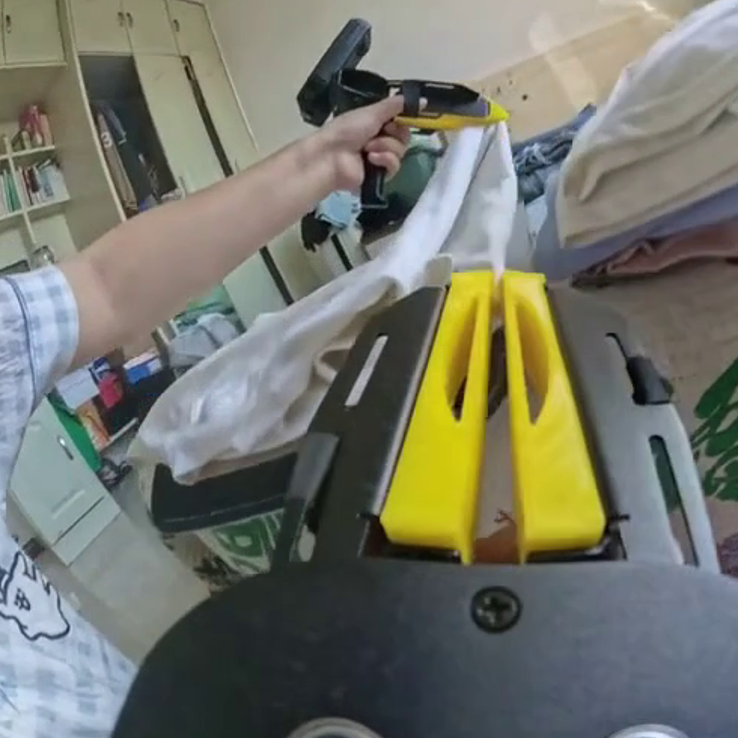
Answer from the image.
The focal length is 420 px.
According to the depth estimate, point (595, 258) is 28 cm from the camera.
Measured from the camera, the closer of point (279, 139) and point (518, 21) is point (518, 21).
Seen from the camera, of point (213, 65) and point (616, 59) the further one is point (213, 65).
